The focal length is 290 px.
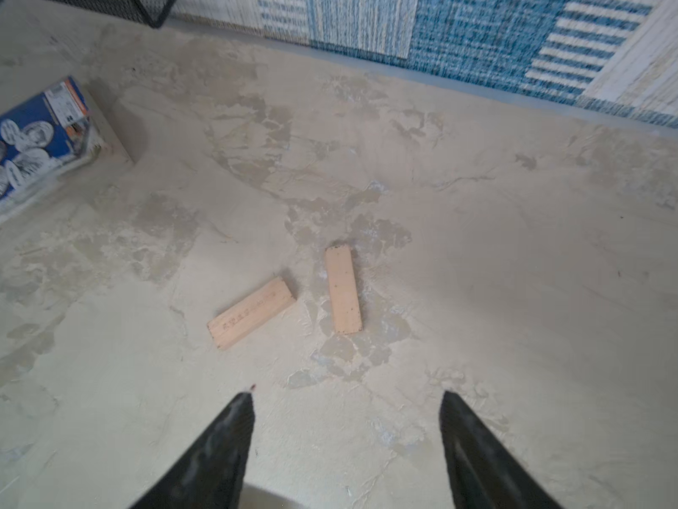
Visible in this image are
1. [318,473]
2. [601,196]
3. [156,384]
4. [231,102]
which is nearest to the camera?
[318,473]

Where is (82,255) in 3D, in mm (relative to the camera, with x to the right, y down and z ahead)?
(-258, 1, 296)

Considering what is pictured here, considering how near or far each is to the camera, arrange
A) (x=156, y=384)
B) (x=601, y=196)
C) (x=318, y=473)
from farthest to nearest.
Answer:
(x=601, y=196), (x=156, y=384), (x=318, y=473)

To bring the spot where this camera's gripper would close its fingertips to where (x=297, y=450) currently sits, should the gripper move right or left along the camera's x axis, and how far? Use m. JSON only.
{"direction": "left", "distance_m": 0.035}

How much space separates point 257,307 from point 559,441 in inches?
10.58

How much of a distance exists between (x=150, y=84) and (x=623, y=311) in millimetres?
556

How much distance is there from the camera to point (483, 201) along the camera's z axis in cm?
28.8

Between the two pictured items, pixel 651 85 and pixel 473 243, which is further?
pixel 651 85

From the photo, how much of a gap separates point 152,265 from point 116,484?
0.170m

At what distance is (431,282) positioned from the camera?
0.268m

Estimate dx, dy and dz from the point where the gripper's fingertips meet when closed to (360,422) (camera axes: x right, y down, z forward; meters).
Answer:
(0.016, 0.081, 0.144)

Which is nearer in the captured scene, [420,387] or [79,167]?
[420,387]

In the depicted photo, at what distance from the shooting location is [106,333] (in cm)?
27.2

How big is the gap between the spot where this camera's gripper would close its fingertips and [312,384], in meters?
0.166

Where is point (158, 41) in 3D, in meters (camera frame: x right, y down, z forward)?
(-0.235, -0.261, 0.378)

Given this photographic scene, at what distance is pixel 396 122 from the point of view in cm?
32.2

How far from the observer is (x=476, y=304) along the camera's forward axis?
260mm

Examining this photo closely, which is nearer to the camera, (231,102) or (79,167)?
(79,167)

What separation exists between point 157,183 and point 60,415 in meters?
0.215

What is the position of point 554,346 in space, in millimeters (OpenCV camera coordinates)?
(190, 75, 246)

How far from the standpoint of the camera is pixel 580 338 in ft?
0.810

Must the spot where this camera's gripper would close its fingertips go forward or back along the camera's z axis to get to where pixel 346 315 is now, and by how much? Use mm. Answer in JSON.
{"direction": "forward", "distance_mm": 154}

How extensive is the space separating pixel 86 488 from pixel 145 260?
0.586 ft

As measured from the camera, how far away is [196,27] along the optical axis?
382 millimetres

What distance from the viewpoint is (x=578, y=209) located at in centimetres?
28.0

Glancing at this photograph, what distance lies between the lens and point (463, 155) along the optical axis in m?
0.305

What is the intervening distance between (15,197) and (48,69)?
206 millimetres
